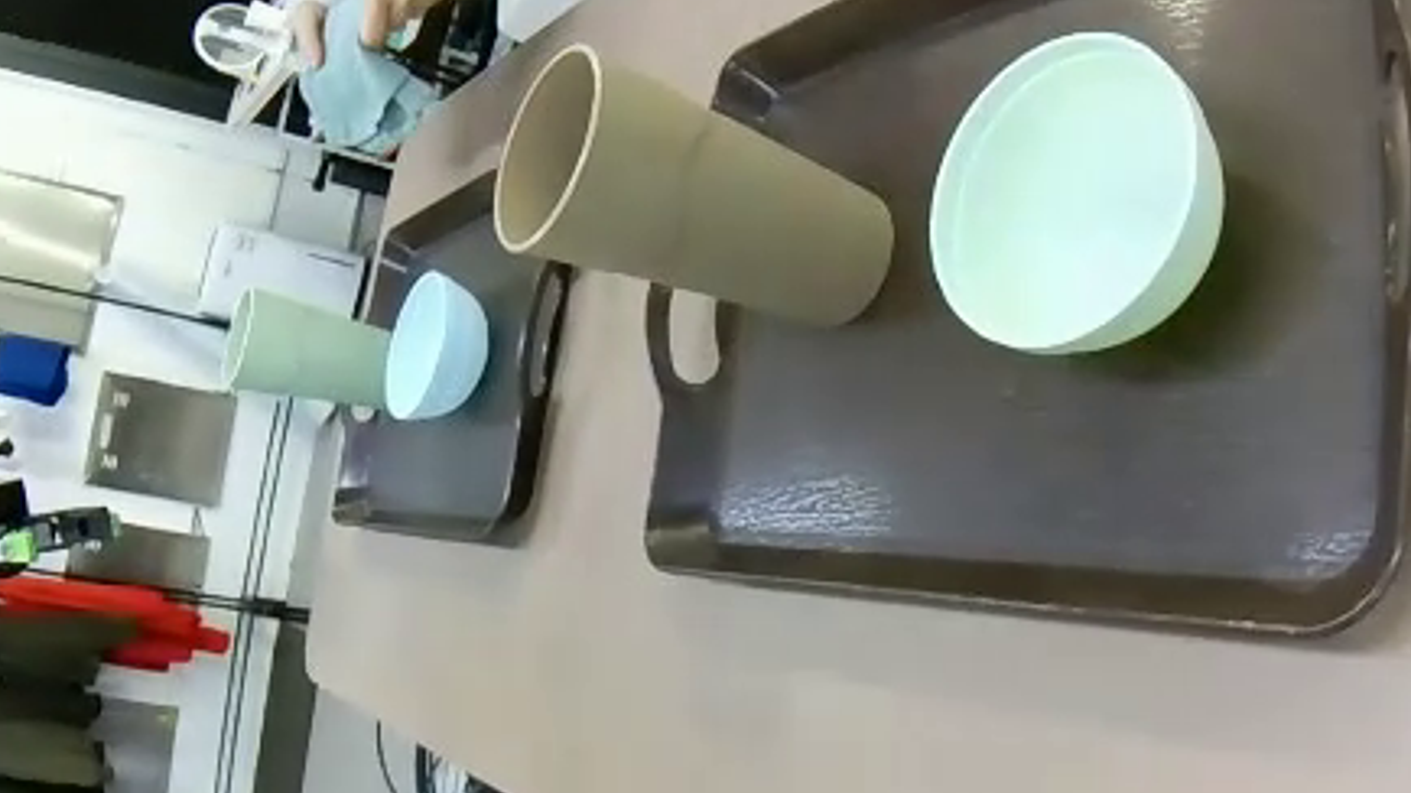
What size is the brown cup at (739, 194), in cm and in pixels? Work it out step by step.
True size: about 17.3 cm
Edges: (507, 139), (893, 231)
Apparent size = sqrt((893 - 507)^2 + (231 - 139)^2) = 397 px
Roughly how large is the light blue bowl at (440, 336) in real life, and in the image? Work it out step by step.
True size: about 9.9 cm
Edges: (422, 417), (455, 285)
Apparent size = sqrt((455 - 422)^2 + (417 - 285)^2) = 136 px
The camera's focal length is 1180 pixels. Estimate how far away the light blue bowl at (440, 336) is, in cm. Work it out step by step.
Distance = focal length * true size / apparent size = 1180 * 9.9 / 136 = 85.9 cm
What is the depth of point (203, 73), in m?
3.892
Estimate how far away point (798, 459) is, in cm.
54.6
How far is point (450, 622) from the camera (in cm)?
87.2
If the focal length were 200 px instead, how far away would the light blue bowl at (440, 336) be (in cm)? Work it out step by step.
Distance = focal length * true size / apparent size = 200 * 9.9 / 136 = 14.6 cm
